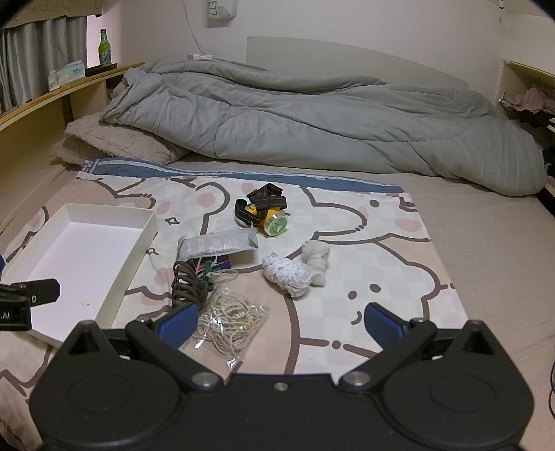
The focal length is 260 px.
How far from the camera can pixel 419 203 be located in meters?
0.626

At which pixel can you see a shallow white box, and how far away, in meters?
[146,236], 0.437 meters

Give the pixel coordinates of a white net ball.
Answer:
(286, 276)

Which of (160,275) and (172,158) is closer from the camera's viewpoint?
(160,275)

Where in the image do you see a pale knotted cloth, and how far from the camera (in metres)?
(317,258), 0.409 metres

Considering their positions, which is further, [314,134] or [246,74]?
[246,74]

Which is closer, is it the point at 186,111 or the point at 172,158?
the point at 186,111

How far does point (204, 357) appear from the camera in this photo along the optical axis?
0.989 feet

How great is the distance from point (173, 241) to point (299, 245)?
0.800 ft

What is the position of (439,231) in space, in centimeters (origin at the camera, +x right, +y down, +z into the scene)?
(37.1, -2.6, 53.5)

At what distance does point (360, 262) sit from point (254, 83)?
794 mm

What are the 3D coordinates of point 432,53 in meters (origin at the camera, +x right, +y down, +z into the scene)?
(0.726, -0.917, 0.849)

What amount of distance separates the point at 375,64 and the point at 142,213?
1139 mm

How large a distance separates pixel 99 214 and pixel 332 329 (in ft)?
1.729

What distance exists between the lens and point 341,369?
30.0 cm

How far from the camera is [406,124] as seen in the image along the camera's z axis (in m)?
0.711

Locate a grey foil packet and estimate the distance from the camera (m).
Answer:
(215, 245), 0.415 m

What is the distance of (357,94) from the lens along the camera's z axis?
2.886 feet

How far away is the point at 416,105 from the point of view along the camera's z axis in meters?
0.824

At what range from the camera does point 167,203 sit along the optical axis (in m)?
0.553

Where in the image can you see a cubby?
(531, 99)

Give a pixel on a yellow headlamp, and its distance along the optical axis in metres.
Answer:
(269, 217), 0.484 metres

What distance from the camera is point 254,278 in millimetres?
415
